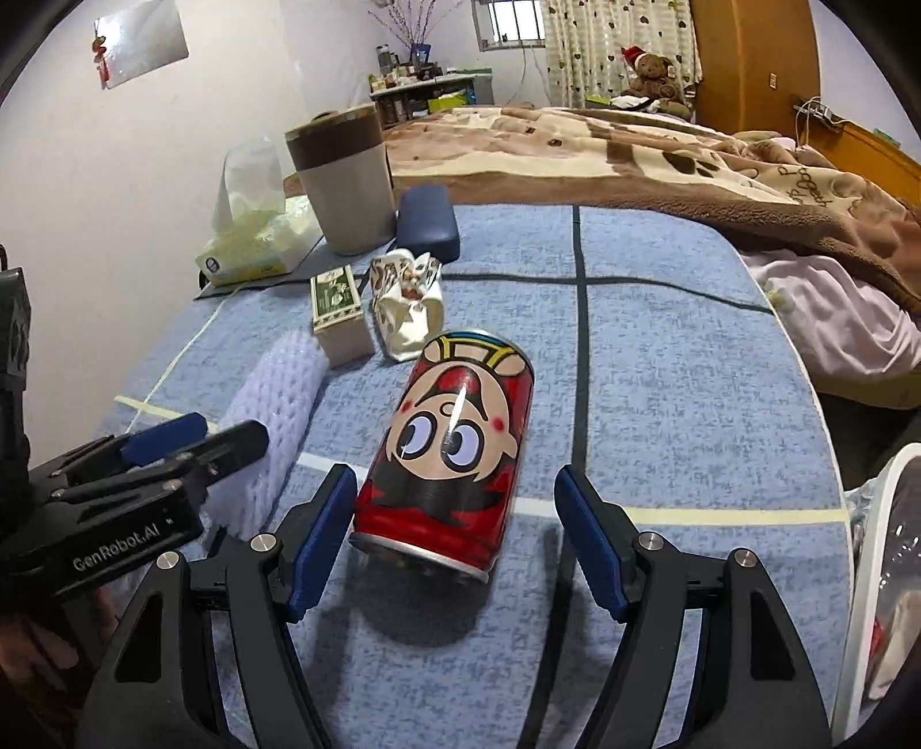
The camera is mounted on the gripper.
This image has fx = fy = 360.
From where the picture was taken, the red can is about 9.9cm away.
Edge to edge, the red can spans 4.4cm.
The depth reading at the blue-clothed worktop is 15.9cm.
